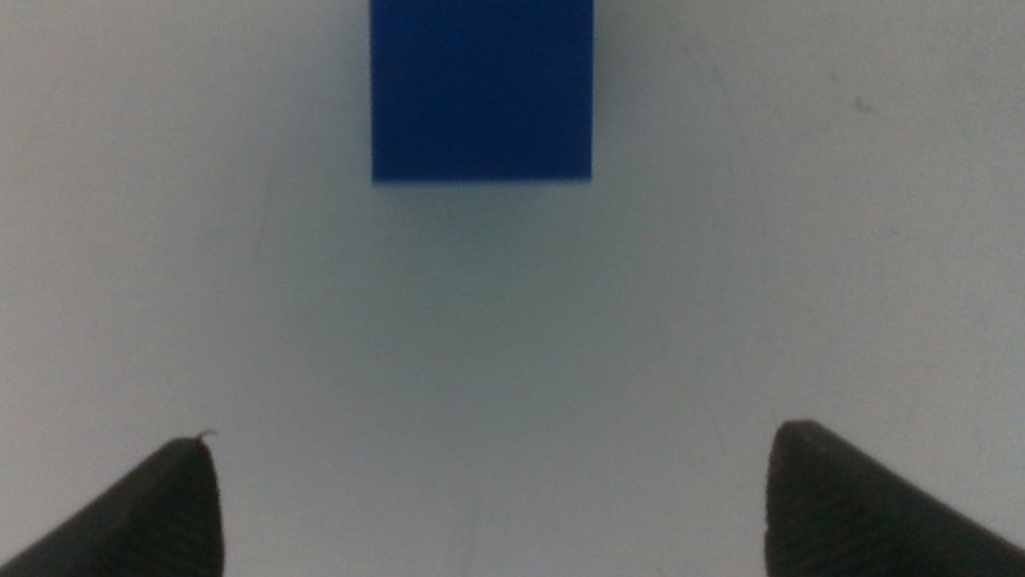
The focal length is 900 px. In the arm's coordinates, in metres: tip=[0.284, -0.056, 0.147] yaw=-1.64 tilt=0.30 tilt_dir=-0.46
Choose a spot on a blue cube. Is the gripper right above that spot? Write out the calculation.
Blue cube: pixel (482, 64)
Where the gripper would land: (427, 322)
Gap right in the image ≈ 0.012 m
Gap up in the image ≈ 0.066 m
Image right, in the arm's axes = (cos(yaw), sin(yaw)) = (cos(-1.64), sin(-1.64)) = (-0.069, -0.998)
Image up, in the arm's axes = (-sin(yaw), cos(yaw)) = (0.998, -0.069)
Move = gap right * image right + gap up * image up = 0.012 * (-0.069, -0.998) + 0.066 * (0.998, -0.069) = (0.065, -0.017) m
New position = tip + move = (0.284, -0.056) + (0.065, -0.017) = (0.349, -0.073) m
Length of the move = sqrt(0.065^2 + (-0.017)^2) = 0.067 m
Lined up (within 0.02 m)? 0.067 >= 0.02, so no
